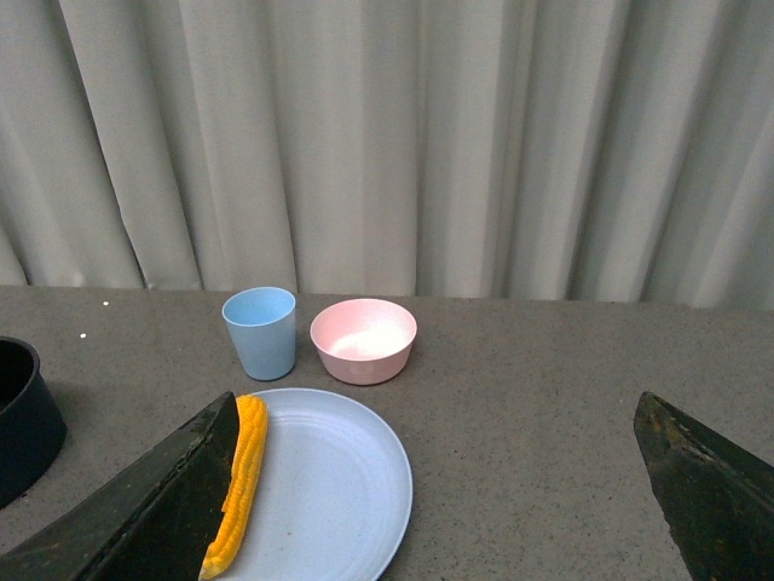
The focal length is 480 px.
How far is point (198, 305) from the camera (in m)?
0.67
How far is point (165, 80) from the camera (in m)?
0.57
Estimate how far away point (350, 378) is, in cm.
51.7
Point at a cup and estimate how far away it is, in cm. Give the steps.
Location: (264, 339)
Endpoints: (259, 287), (259, 379)
Size in the image = 379 − 287 = 92 px
True size ≈ 10.3 cm
Distance = focal length × true size / size in the image = 480 × 10.3 / 92 = 53.7 cm
